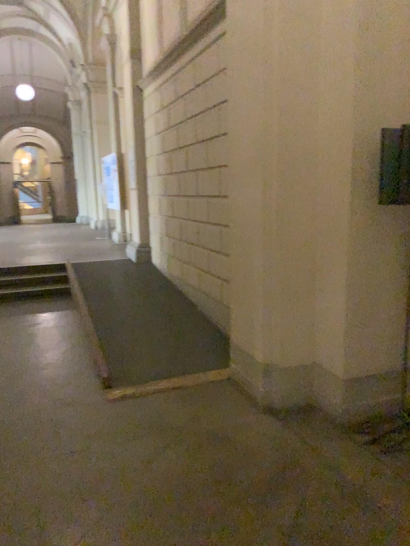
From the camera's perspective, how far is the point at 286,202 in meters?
2.90

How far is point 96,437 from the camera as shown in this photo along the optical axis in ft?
9.16

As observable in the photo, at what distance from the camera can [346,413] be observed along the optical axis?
2.91 metres

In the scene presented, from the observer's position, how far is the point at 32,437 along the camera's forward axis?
2803mm

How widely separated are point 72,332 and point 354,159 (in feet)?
11.2

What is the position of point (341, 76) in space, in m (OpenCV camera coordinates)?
(0.78, -1.08, 2.56)

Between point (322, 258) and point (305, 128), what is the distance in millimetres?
815

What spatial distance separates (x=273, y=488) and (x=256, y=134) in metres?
2.05

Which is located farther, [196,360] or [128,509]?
[196,360]

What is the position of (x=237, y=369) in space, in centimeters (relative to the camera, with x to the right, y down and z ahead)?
(25, 78, 345)

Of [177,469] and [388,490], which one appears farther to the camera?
[177,469]

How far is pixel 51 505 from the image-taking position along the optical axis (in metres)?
2.20

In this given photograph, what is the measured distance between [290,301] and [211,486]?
1256 mm

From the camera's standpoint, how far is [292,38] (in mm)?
2738

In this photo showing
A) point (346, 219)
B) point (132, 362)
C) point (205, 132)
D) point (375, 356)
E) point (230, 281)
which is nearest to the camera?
point (346, 219)

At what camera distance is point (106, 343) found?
165 inches

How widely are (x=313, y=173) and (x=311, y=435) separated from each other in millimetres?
1612

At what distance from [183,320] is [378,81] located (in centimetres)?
302

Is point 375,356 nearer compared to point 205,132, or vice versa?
point 375,356

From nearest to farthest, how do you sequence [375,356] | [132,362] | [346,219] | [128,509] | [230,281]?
1. [128,509]
2. [346,219]
3. [375,356]
4. [230,281]
5. [132,362]

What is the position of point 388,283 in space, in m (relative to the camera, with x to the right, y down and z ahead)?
(1.15, 0.10, 2.81)

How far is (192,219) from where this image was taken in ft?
16.3

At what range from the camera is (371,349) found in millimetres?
2891
